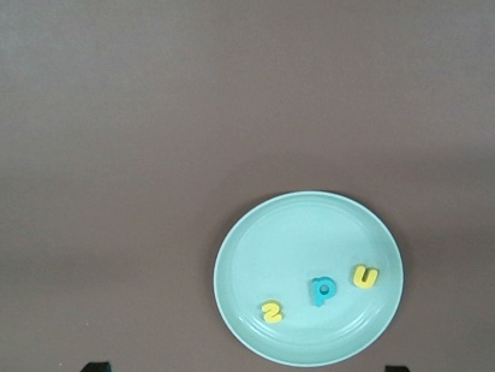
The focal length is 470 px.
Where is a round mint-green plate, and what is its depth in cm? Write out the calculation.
Pixel: (299, 237)
Edges: (214, 279), (403, 279)
Apparent size = 403 - 214 = 189 px
Actual size ≈ 19.8 cm
Distance from the camera = focal length × actual size / apparent size = 470 × 19.8 / 189 = 49.2 cm
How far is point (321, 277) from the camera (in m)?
0.506
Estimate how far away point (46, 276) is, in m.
0.511
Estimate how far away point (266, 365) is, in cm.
53.8
